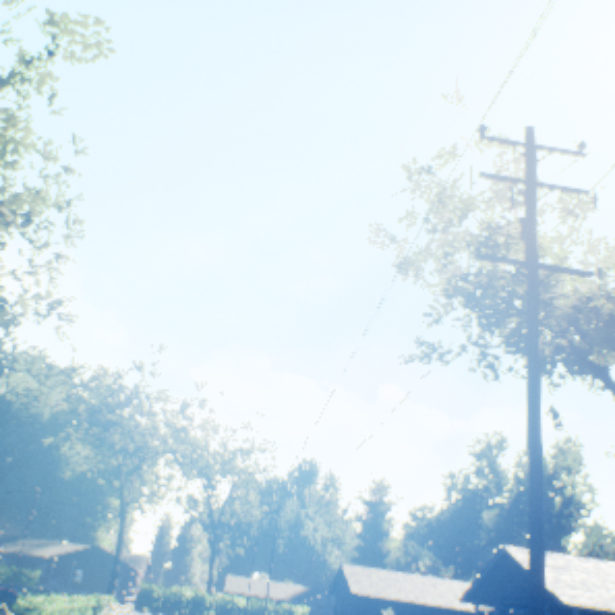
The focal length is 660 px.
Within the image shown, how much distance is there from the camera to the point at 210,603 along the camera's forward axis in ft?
255

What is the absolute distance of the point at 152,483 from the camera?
64.7 meters

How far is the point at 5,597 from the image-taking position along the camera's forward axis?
135 feet

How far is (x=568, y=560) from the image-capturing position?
2873cm

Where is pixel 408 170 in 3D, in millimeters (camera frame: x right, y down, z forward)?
(3840, -5235, 25502)

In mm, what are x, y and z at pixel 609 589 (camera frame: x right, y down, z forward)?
(11504, 10766, 25681)

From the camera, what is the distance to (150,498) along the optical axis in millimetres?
64115

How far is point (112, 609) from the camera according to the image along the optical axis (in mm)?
51868

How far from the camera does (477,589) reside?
32.5 metres

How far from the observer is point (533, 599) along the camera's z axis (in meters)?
9.49

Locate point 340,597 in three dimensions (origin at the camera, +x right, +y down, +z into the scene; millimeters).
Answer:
(2707, 24614, 56386)

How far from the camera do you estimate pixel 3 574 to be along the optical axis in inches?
3002
